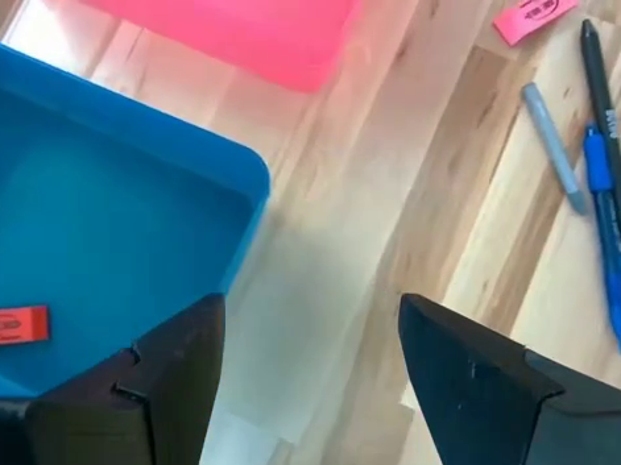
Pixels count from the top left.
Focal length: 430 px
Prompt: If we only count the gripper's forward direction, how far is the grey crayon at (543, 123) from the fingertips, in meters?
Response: Something like 0.178 m.

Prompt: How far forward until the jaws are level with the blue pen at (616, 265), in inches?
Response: Approx. 5.3 in.

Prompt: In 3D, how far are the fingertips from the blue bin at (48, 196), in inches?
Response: My estimate: 9.3 in.

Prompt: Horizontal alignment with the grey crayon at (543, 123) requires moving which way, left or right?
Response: Right, that's it.

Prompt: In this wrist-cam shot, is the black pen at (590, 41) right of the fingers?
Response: Yes.

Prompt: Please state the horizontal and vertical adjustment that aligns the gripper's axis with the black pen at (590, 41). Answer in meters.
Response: It's 0.186 m right and 0.083 m up.

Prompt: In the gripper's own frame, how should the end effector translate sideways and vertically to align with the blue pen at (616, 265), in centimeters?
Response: Move the gripper 18.7 cm right and 4.3 cm down.

